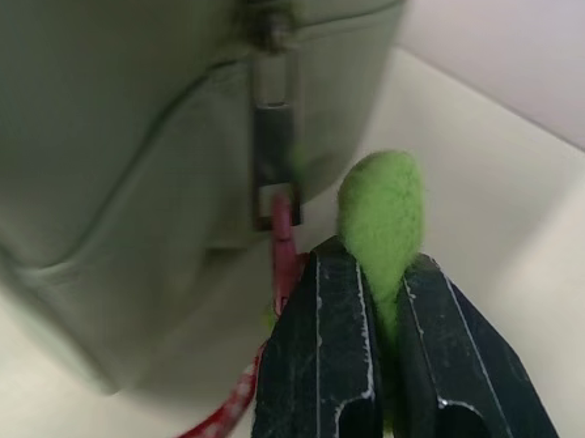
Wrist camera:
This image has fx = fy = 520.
**Check which of the point at (411, 398) and the metal slider at pixel (268, 143) is farther from the camera.**
That would be the metal slider at pixel (268, 143).

**Where along the depth axis is the keychain at pixel (381, 212), counting from the camera in centimeters? No need to be exact.**
Close to 8 cm.

**6 cm: is the point at (367, 271) farther than that from the camera?**
Yes

